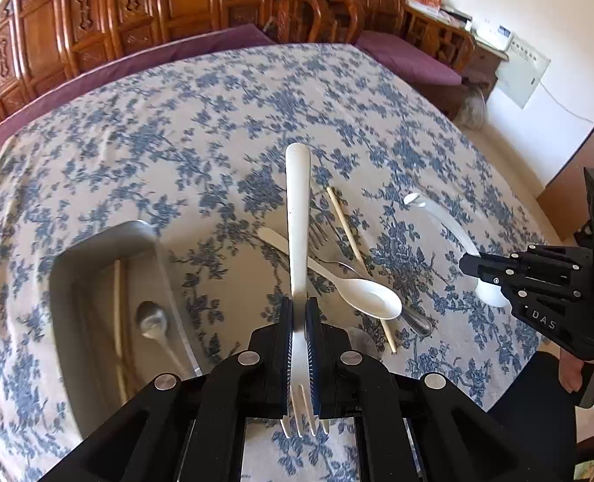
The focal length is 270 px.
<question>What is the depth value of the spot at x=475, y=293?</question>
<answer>26.3 cm.</answer>
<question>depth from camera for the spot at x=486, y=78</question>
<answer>113.1 cm.</answer>
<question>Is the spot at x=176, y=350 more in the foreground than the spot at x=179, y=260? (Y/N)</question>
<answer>Y.</answer>
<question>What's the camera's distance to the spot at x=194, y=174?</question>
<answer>30.7 cm.</answer>
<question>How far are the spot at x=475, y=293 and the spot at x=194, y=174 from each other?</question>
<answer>36.9 cm.</answer>
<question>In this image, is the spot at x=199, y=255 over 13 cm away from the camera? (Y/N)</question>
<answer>Y.</answer>
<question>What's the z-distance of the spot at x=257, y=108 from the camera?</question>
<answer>38.9 cm.</answer>
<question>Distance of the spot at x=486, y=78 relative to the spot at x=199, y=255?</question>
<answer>185.0 cm.</answer>
